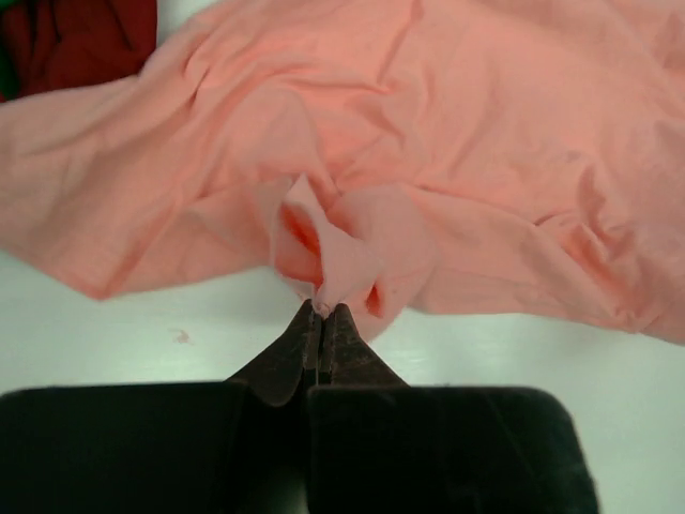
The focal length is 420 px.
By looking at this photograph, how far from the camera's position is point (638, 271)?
0.335m

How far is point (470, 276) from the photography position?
0.324 m

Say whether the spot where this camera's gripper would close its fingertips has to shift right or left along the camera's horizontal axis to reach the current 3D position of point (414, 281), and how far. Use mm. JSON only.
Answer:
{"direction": "right", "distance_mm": 53}

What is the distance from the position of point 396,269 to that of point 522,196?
5.26 inches

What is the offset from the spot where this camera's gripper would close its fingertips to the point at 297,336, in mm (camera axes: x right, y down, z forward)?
(-6, 2, -43)

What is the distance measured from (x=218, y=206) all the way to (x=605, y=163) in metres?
0.313

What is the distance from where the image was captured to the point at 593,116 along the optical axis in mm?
346

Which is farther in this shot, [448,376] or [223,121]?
[448,376]

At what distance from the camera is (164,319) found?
29.0 cm

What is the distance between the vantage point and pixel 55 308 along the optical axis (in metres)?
0.276

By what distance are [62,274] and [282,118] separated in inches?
7.01

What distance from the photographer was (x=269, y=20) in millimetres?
287

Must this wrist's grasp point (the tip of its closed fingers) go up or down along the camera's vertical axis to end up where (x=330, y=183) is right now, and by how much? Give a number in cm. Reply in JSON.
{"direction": "up", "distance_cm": 7.1}

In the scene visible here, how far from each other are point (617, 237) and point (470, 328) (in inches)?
5.57

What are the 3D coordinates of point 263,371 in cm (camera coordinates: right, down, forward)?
(-1.7, 2.2, 8.5)

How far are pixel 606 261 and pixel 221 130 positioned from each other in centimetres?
31.2

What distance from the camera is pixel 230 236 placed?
28.2 cm

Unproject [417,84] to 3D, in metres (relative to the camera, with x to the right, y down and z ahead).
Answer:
(0.055, -0.135, 0.314)

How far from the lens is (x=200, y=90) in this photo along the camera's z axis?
28.2cm

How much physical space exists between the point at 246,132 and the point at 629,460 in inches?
17.04

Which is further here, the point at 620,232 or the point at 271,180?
the point at 620,232

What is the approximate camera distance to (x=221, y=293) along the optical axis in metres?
0.297

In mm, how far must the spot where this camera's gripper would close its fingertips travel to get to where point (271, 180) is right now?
160

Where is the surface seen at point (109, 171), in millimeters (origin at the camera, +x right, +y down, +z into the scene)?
(-152, -59, 268)

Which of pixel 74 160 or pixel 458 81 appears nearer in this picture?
pixel 74 160
